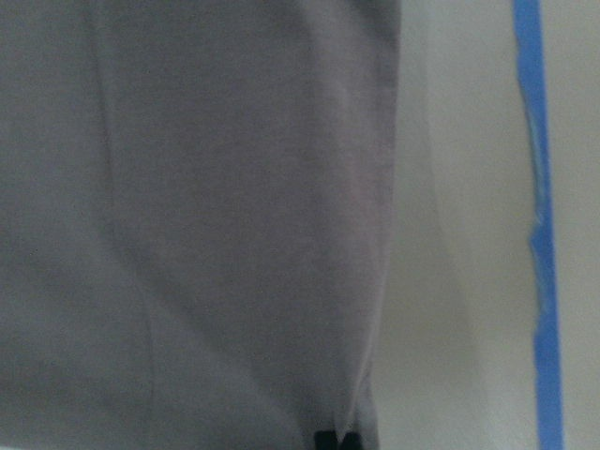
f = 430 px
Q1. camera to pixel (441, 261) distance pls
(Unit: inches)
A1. It's about 6.9 inches away.

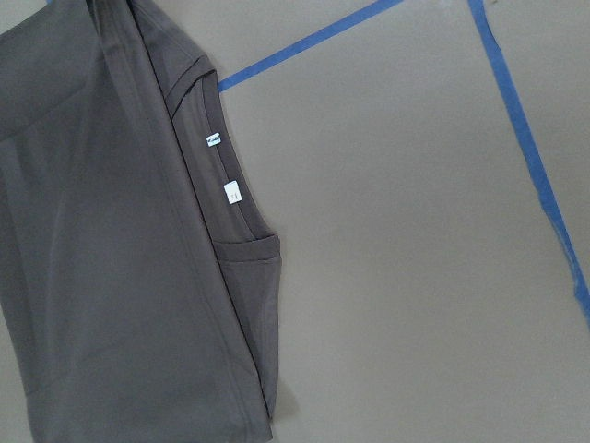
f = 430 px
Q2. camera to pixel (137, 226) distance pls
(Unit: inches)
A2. It's about 16.8 inches away.

